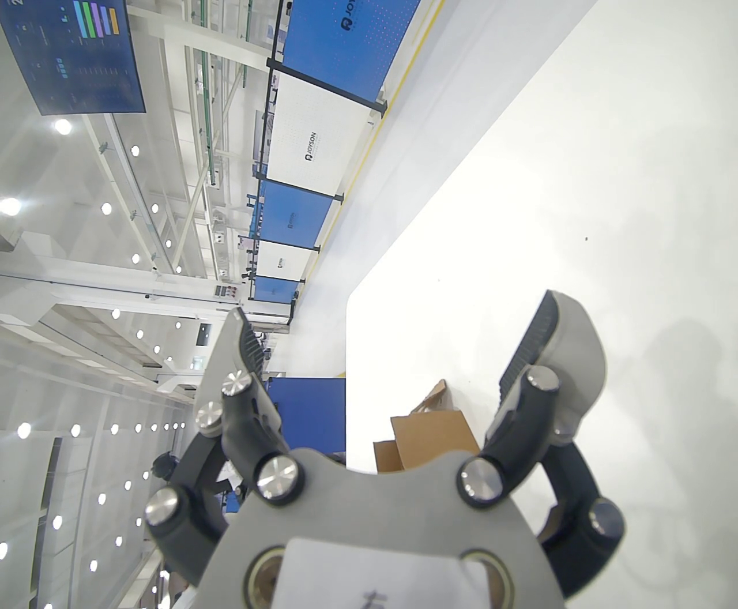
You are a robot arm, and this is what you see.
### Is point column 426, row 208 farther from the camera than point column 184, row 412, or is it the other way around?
Point column 184, row 412.

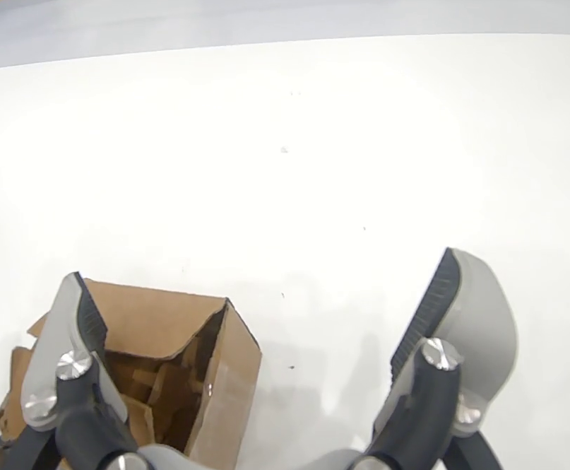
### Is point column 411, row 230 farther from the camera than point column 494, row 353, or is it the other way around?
Point column 411, row 230.

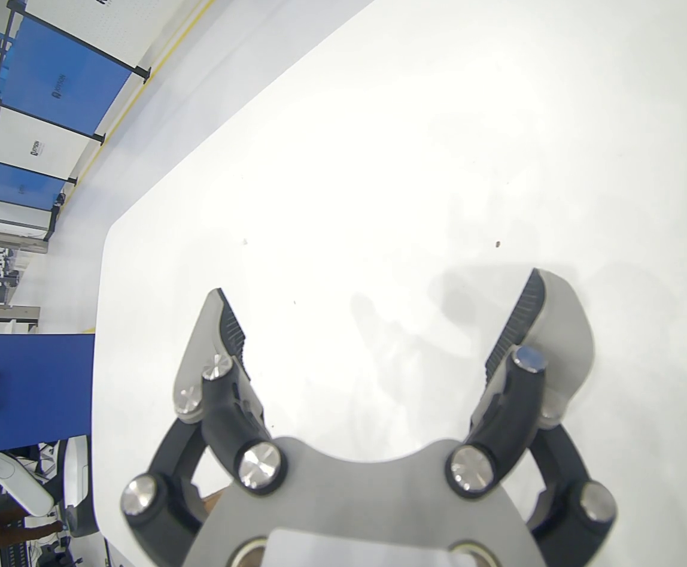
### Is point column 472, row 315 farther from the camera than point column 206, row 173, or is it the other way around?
Point column 206, row 173.

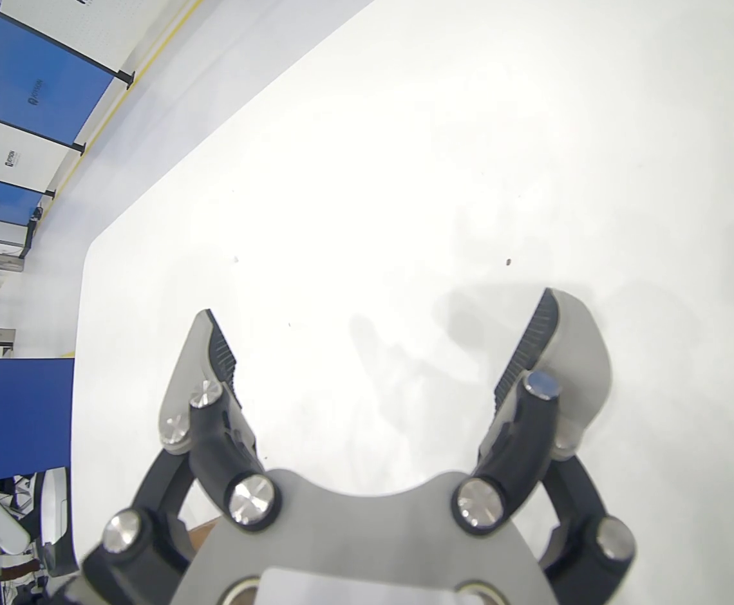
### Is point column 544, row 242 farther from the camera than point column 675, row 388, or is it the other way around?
Point column 544, row 242.

